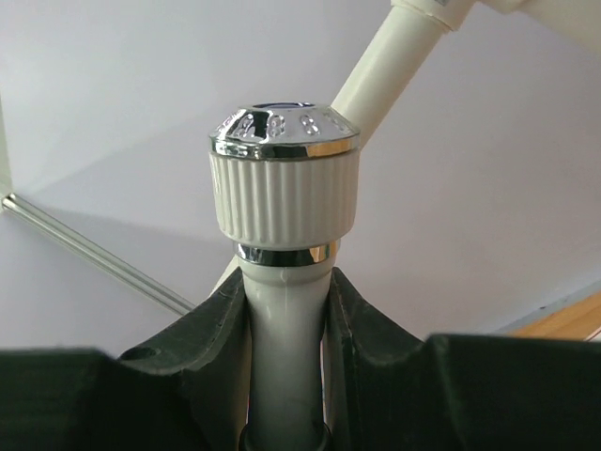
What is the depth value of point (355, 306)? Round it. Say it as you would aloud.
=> Ten centimetres.
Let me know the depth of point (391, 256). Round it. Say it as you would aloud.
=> Sixty-three centimetres.
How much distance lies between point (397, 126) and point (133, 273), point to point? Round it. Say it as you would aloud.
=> Seventy centimetres.
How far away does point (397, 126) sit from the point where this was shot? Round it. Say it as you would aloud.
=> Forty-nine centimetres.
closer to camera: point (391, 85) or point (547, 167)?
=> Point (391, 85).
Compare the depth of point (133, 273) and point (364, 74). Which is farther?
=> Point (133, 273).
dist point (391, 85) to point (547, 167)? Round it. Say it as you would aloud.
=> Thirty-four centimetres.
